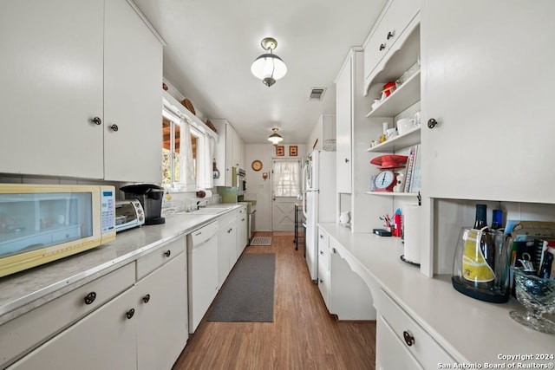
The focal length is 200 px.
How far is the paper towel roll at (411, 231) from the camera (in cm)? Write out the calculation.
Endpoints: (412, 204), (411, 263)
Real size ≈ 30.7 cm
Apparent size = √((412 − 411)² + (263 − 204)²) = 59 px
Depth = focal length × real size ÷ apparent size = 200 × 30.7 ÷ 59 = 104.1 cm
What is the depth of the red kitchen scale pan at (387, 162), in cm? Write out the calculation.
Endpoints: (370, 161), (407, 161)
Real size ≈ 28.1 cm
Apparent size = 407 − 370 = 37 px
Depth = focal length × real size ÷ apparent size = 200 × 28.1 ÷ 37 = 151.9 cm
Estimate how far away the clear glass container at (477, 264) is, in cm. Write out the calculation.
Endpoints: (486, 226), (486, 302)
Real size ≈ 27.6 cm
Apparent size = 302 − 226 = 76 px
Depth = focal length × real size ÷ apparent size = 200 × 27.6 ÷ 76 = 72.6 cm
